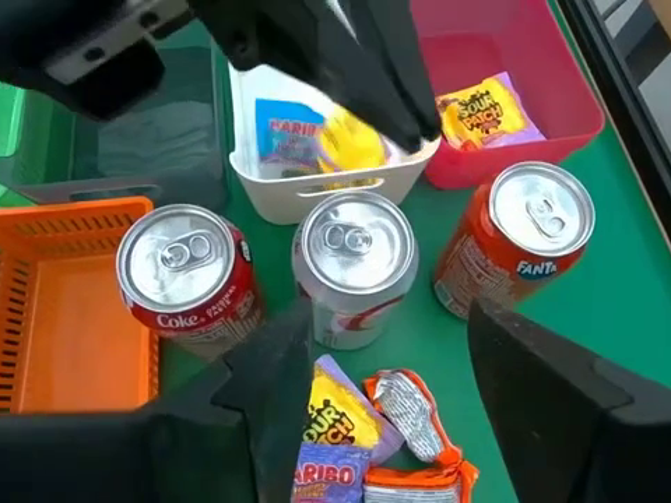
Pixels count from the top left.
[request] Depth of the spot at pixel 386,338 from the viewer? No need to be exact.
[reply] 32 centimeters
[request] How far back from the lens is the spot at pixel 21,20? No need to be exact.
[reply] 12 centimeters
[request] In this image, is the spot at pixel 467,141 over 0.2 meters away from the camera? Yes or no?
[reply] yes
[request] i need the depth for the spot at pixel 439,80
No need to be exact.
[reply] 41 centimeters
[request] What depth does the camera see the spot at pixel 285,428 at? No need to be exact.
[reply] 8 centimeters
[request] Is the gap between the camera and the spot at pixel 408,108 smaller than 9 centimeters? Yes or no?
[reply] no
